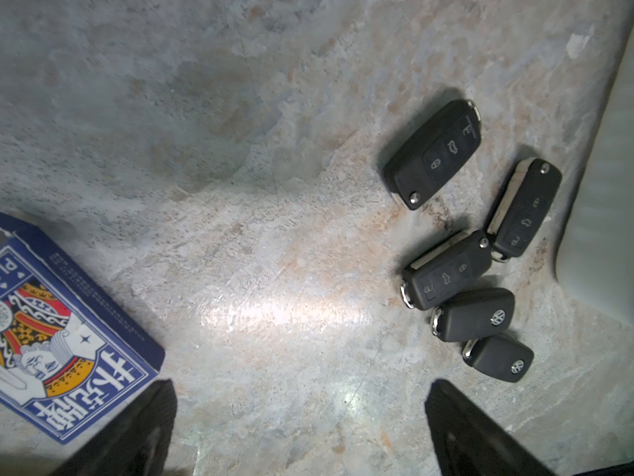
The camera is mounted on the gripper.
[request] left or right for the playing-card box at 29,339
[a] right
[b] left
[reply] b
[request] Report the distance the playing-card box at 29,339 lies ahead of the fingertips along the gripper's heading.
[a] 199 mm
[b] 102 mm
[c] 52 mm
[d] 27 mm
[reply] d
